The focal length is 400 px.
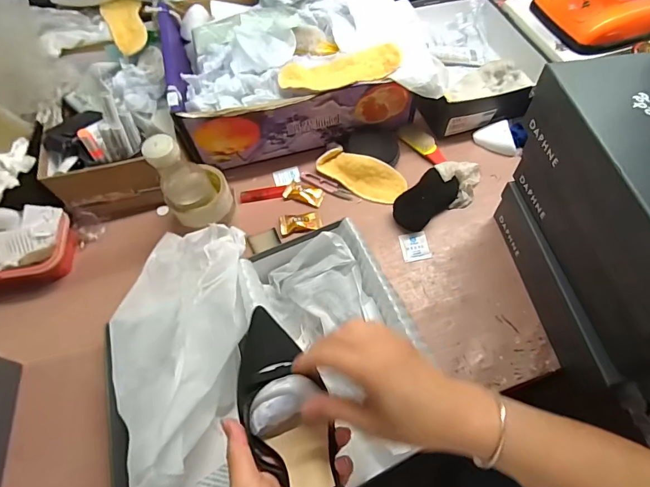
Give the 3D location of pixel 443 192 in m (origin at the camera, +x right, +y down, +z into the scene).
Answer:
(0.205, -0.087, 0.657)

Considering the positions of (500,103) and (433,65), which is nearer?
(433,65)

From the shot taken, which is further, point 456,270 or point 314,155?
point 314,155

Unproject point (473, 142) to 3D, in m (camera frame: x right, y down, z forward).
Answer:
(0.288, -0.195, 0.727)

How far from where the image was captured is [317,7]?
67.4 cm

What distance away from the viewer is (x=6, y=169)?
0.61 meters

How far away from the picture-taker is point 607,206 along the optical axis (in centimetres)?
36.9

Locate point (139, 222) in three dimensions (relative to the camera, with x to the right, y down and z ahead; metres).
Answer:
(-0.294, -0.038, 0.705)

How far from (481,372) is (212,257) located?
0.39 meters

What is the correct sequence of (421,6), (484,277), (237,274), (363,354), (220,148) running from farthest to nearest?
(421,6), (220,148), (484,277), (237,274), (363,354)

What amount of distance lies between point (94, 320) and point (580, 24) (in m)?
0.95

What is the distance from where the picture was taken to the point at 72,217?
669mm

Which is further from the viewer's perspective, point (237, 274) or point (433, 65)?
point (433, 65)

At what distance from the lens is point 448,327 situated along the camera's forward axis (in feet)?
1.92

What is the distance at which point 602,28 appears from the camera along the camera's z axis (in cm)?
62.4

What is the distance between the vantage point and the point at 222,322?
1.661 ft

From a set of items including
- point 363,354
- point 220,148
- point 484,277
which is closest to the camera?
point 363,354

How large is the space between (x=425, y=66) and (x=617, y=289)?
0.43 meters

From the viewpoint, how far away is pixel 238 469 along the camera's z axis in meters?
0.34

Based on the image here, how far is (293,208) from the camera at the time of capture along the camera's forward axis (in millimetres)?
687

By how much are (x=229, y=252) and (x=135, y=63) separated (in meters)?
0.47

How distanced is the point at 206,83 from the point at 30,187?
28.0 cm

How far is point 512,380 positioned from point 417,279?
19.2 centimetres
